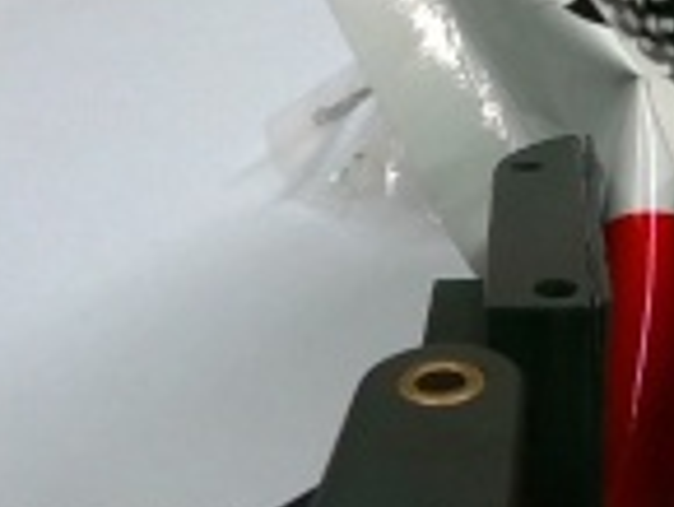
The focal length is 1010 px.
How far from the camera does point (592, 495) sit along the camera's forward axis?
83 mm

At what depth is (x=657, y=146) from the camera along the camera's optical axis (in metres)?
0.110

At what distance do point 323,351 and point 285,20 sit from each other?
6.85 inches

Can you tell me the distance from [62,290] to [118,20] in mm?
148

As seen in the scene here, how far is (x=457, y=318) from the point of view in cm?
9.2

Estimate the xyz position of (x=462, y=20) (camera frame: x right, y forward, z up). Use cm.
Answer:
(1.7, 13.2, 3.0)

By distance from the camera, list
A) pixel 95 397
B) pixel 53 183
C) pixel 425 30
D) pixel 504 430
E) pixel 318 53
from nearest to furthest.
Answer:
pixel 504 430
pixel 425 30
pixel 95 397
pixel 53 183
pixel 318 53

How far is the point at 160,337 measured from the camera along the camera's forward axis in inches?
11.08

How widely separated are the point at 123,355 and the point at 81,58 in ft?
0.493

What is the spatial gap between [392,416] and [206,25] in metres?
0.348

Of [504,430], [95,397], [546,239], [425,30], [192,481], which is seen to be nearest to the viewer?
[504,430]

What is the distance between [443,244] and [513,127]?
17.0 cm

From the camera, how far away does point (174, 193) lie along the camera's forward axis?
0.328 metres

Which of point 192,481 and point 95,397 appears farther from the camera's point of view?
point 95,397

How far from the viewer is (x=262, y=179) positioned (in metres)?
0.330

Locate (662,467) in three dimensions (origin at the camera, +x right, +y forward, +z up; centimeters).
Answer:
(3.4, 10.0, -2.2)

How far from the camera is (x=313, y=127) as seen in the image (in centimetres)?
34.6

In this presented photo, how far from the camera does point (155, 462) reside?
0.821 feet

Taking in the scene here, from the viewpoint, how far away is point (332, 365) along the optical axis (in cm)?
27.0

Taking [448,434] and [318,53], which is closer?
[448,434]

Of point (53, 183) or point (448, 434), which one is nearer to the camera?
point (448, 434)

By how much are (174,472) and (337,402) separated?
0.041m

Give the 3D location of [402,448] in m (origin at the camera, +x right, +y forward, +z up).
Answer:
(0.005, 0.069, -0.013)
